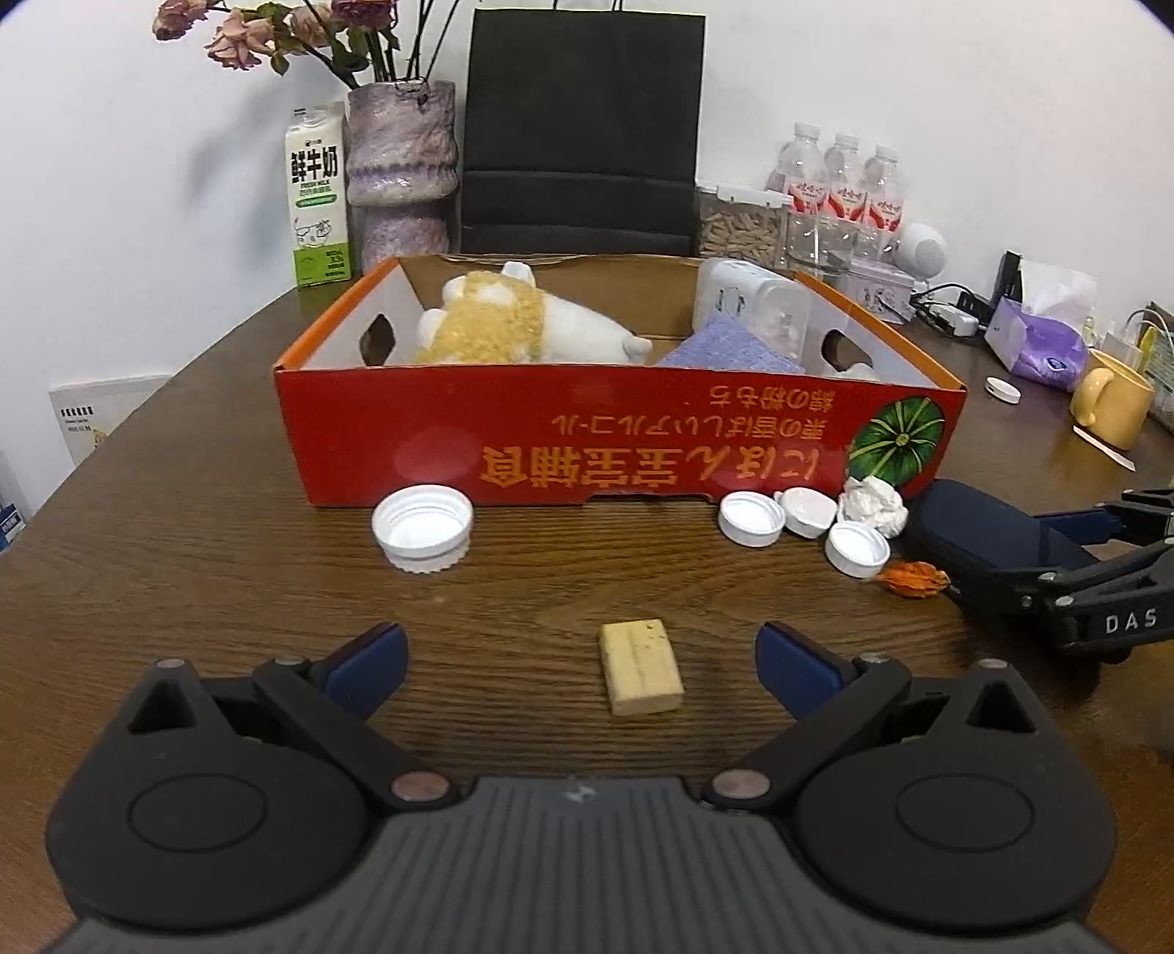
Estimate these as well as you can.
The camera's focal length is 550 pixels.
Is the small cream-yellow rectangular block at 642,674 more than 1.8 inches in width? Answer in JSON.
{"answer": false}
